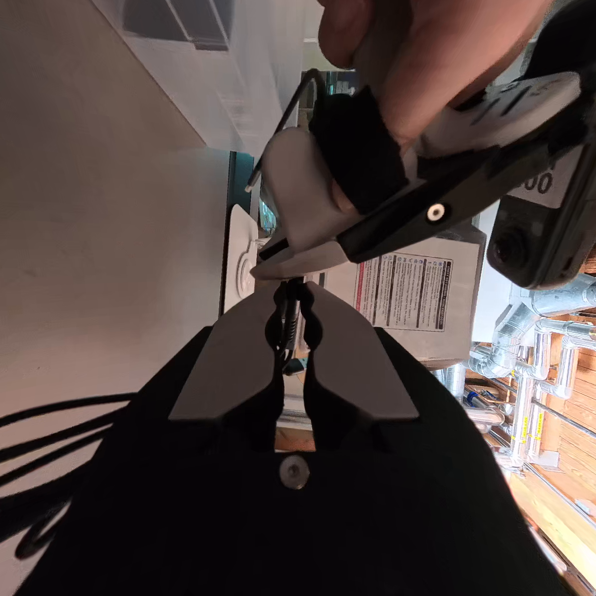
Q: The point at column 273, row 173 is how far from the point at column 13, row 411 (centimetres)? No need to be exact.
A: roughly 17cm
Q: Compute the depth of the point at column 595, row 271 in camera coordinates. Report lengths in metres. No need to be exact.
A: 2.35m, roughly.
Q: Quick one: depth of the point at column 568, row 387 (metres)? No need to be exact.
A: The depth is 2.15m.
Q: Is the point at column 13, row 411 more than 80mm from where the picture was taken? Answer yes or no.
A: Yes
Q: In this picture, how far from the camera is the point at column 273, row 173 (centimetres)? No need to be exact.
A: Depth: 10cm.
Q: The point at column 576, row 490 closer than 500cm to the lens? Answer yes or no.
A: Yes
